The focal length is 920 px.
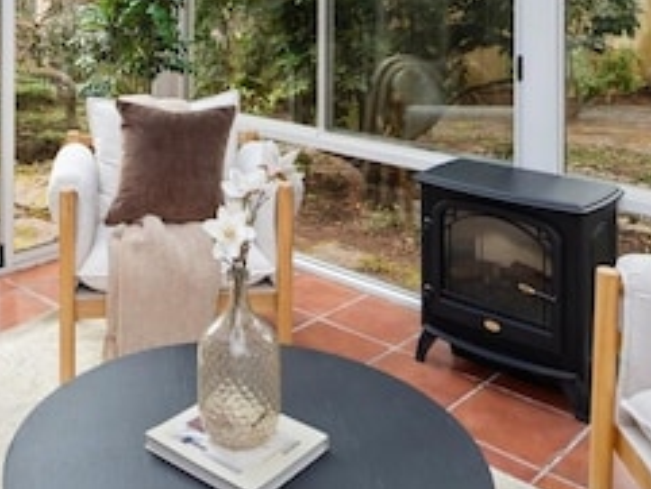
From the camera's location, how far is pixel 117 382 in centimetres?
234

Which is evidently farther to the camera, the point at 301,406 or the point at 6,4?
the point at 6,4

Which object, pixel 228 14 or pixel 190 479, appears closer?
pixel 190 479

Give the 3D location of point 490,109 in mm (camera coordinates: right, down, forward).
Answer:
(682, -583, 4031)

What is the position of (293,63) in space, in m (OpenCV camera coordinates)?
(-0.18, -0.94, 4.71)

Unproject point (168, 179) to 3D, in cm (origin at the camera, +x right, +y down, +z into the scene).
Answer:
(-60, -25, 342)

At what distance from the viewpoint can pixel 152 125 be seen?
3.44 meters

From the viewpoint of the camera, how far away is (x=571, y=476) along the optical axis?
295 centimetres

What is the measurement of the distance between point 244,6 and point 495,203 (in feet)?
6.84

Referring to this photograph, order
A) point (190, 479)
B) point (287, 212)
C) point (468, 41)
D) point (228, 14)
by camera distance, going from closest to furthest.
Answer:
point (190, 479)
point (287, 212)
point (468, 41)
point (228, 14)

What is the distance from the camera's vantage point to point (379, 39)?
4.33 meters

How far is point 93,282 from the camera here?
3198mm

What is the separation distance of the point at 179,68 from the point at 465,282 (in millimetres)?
1981

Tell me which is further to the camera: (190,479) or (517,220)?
(517,220)

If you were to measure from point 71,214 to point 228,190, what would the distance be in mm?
1331

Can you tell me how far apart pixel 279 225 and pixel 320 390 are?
3.31 ft

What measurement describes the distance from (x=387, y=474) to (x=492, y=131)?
7.59ft

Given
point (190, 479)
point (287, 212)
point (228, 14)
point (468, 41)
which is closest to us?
point (190, 479)

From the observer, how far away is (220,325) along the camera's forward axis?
1979 mm

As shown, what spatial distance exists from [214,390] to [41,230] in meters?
2.96

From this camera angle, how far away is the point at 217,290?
3250 mm

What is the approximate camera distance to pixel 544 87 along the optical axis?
12.6 feet

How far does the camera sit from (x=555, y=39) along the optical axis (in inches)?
149
